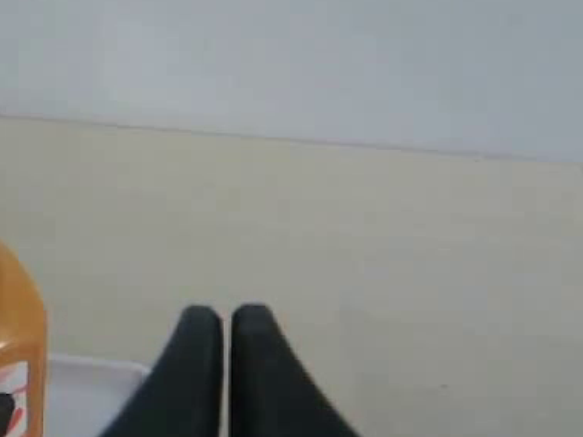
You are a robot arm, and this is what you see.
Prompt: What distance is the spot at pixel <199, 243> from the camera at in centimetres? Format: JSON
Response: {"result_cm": 61.8}

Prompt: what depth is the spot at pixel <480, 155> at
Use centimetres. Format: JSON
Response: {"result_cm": 76.1}

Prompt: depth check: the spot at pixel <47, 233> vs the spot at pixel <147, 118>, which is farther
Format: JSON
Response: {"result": "spot at pixel <147, 118>"}

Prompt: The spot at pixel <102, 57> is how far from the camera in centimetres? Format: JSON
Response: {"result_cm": 66.8}

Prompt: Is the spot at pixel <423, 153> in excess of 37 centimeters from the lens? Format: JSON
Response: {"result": true}

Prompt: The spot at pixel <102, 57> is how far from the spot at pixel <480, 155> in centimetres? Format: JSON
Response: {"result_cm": 37.6}

